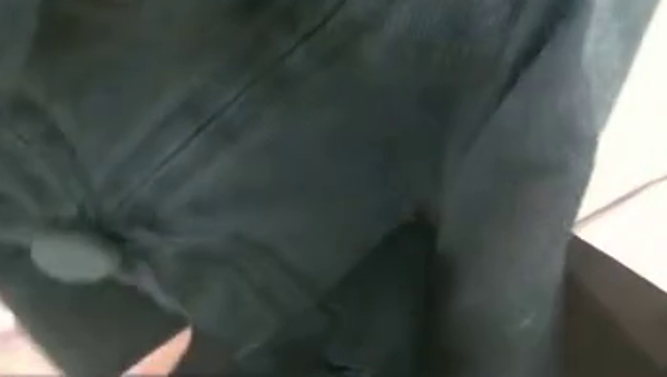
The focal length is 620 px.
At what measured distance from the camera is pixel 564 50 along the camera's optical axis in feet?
0.258

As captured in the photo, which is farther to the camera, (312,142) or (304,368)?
(312,142)

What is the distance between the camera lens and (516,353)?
8.0 cm

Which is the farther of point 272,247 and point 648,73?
point 648,73

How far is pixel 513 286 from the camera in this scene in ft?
0.258

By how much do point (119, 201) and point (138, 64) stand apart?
2.4 cm

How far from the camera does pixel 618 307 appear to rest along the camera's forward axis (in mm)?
70

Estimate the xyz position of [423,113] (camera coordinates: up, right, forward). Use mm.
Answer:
(12, 14, 97)

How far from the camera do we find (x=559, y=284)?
3.22 inches

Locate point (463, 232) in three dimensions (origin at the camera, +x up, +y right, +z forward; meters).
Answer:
(-0.006, 0.018, 0.082)

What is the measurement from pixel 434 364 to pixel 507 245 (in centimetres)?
1.9

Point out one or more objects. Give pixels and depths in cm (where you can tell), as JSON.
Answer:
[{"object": "dark grey-green hat", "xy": [257, 23], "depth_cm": 10.3}, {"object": "small top button", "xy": [73, 255]}]

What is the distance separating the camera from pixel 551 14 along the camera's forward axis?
0.080 metres

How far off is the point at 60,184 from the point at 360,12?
0.199 feet

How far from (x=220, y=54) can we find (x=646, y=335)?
77mm

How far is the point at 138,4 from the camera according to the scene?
10.6 centimetres

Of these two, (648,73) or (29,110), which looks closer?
(29,110)

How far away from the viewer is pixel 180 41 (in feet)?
0.351
